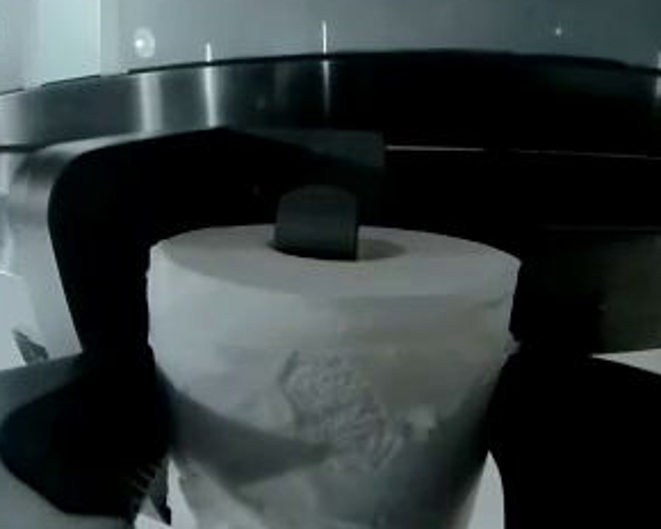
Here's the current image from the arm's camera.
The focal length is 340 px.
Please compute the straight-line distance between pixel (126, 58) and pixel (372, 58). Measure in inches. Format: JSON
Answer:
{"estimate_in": 12.7}
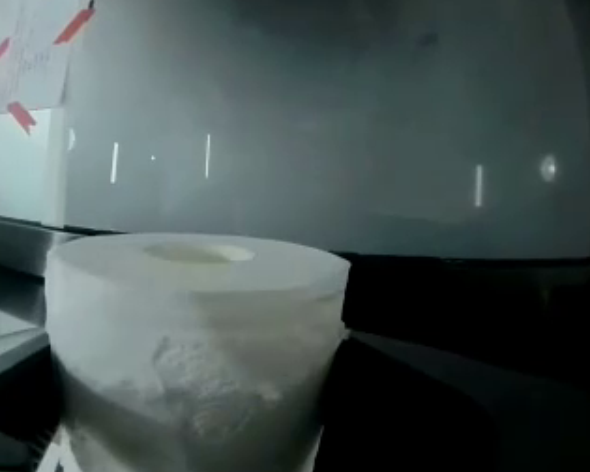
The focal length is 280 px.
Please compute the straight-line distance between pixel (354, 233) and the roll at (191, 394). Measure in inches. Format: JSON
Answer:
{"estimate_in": 14.5}
